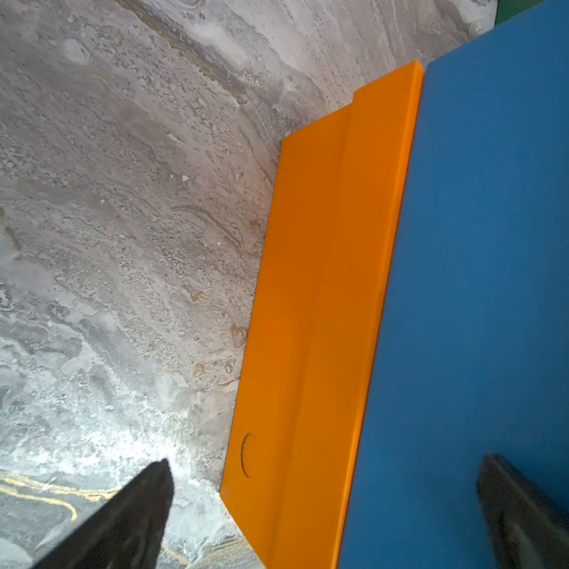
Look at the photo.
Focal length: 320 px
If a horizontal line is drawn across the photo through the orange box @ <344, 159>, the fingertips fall below it.
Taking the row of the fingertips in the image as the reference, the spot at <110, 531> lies below it.
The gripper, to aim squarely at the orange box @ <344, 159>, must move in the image up.
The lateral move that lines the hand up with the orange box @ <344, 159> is 1.0 centimeters right.
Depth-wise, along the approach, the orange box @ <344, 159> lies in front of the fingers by 11.7 centimeters.
